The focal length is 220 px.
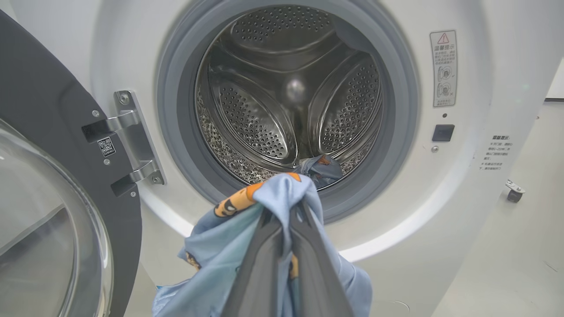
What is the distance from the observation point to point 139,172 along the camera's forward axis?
0.306 meters

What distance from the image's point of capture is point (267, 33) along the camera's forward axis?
0.540 metres

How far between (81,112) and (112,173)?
7.9 cm

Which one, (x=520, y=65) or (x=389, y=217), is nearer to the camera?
(x=520, y=65)

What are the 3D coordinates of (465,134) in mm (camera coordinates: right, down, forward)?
(223, -42, 259)

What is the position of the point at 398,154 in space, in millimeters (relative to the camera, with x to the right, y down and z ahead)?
(154, -19, 288)

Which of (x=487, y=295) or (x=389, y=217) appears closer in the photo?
(x=389, y=217)

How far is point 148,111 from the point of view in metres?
0.289

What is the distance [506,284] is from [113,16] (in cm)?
112.8

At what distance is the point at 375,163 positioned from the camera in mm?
313

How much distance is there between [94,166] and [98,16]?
0.167 metres

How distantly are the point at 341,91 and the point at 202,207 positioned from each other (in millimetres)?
475

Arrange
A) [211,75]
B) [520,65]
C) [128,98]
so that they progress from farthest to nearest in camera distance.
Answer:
[211,75] → [128,98] → [520,65]

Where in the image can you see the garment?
[273, 198]

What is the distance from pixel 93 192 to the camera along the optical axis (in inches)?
9.51

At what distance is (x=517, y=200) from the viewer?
3.407 feet

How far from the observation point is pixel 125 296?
0.934 ft

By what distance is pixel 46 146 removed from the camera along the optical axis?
0.194 m
